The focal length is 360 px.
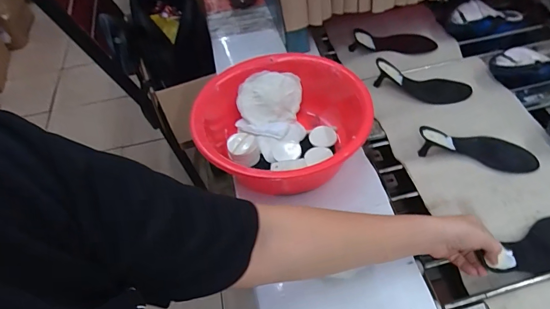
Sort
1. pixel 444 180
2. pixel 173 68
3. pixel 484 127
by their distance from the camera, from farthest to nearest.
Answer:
pixel 173 68
pixel 484 127
pixel 444 180

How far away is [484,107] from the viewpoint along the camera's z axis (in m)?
0.726

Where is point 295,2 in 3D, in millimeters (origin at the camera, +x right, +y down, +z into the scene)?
(53, -337, 830)

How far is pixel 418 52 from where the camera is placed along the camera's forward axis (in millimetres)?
898

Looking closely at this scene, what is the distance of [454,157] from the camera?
2.099ft

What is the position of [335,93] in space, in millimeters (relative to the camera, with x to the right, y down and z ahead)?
(117, -112, 664)

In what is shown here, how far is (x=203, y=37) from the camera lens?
113.6 cm

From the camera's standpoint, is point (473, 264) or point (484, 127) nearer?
point (473, 264)

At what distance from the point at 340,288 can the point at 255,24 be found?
759mm

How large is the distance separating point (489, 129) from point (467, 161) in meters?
0.106

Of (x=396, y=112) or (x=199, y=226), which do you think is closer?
(x=199, y=226)

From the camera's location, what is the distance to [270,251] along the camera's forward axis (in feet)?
1.220

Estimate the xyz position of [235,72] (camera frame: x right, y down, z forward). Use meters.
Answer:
(-0.065, -0.143, 0.667)

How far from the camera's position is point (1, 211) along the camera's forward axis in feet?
0.635

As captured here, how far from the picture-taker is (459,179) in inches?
23.73

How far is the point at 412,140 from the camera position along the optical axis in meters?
0.698

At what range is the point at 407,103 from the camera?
0.764 m

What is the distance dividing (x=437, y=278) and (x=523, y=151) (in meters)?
0.331

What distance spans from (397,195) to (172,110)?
0.681m

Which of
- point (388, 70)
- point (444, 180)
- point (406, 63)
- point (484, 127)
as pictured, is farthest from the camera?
point (406, 63)

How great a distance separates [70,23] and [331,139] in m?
0.808

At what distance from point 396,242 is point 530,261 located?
0.270 meters

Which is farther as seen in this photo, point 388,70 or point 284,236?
point 388,70
